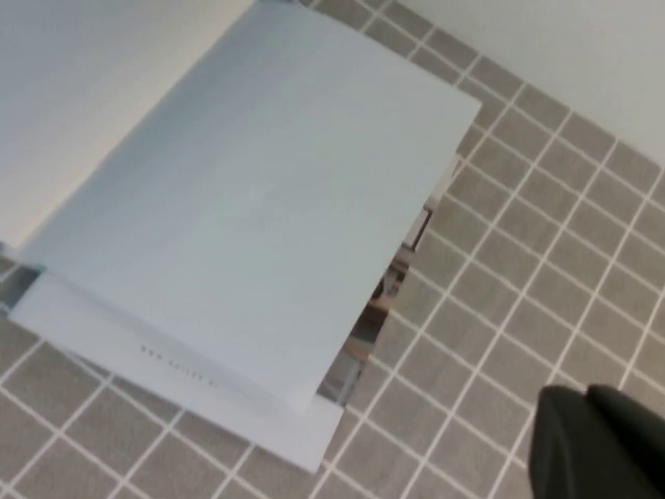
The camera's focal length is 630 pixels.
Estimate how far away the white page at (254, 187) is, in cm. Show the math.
Actual size ≈ 20.1 cm
Endpoints: (143, 123), (387, 264)
Size in pixels = √((387 − 143)² + (264 − 123)²) = 282 px
Distance from the camera = focal length × actual size / size in pixels = 630 × 20.1 / 282 = 44.9 cm
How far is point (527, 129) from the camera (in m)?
0.549
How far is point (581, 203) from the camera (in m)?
0.529
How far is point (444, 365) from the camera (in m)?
0.442
